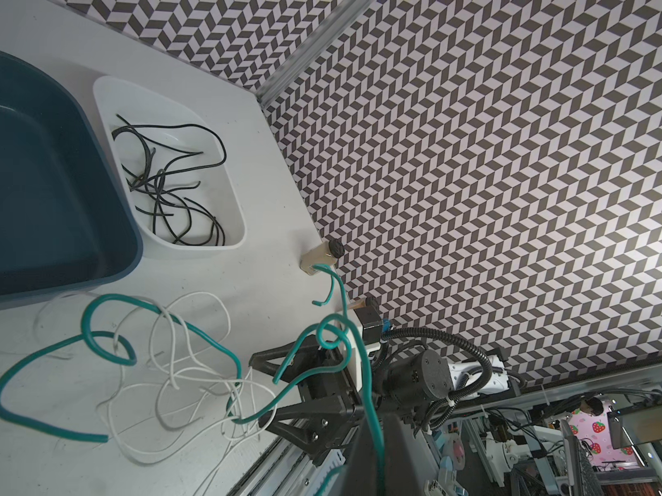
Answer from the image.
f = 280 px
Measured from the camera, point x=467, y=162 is 24.5 in away.
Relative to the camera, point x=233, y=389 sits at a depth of 16.9 in.
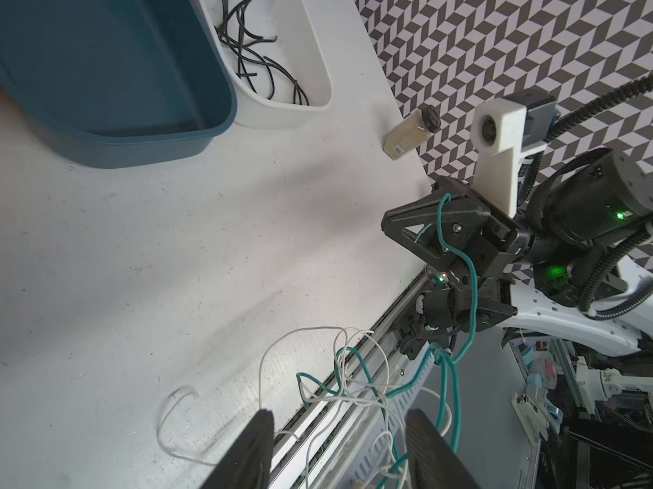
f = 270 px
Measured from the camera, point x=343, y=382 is 14.0 in away.
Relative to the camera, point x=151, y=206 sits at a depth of 11.5 in.
